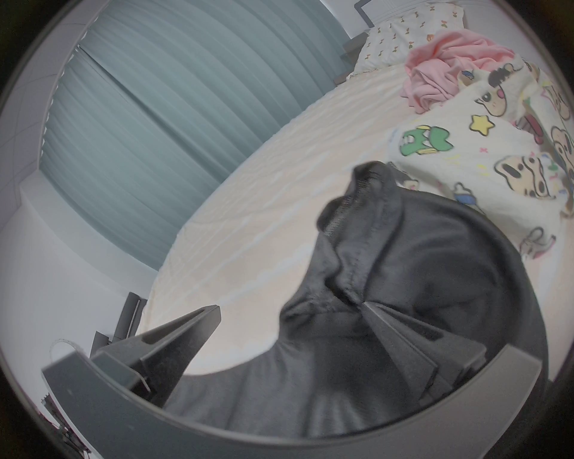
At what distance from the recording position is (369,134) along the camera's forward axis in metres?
0.208

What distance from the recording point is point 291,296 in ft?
0.452

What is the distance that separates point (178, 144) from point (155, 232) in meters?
1.091

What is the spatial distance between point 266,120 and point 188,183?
2.830ft

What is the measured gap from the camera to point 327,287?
0.394 ft

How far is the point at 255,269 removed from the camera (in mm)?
197

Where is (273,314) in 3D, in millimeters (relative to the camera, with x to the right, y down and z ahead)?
(-13, 82, 138)

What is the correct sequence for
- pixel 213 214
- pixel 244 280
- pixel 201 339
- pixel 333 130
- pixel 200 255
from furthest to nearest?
pixel 213 214 → pixel 200 255 → pixel 333 130 → pixel 244 280 → pixel 201 339

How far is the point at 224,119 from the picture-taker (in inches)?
38.44

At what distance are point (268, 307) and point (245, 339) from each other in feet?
0.147

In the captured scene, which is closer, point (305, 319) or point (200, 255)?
point (305, 319)

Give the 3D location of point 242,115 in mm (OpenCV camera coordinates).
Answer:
(-331, -862, 983)

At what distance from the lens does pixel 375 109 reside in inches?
9.73

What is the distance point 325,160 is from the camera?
0.246m

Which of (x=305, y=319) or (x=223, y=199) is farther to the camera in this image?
(x=223, y=199)

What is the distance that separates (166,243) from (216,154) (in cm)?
127.3

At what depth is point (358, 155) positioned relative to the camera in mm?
196

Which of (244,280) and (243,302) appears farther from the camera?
(244,280)

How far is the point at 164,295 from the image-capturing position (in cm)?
43.8

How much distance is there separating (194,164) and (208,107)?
1.561 ft

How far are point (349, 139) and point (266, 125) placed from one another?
3.557ft

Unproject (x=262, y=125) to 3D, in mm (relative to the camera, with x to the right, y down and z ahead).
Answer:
(-183, -810, 1058)

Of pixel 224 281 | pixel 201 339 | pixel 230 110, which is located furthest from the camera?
pixel 230 110
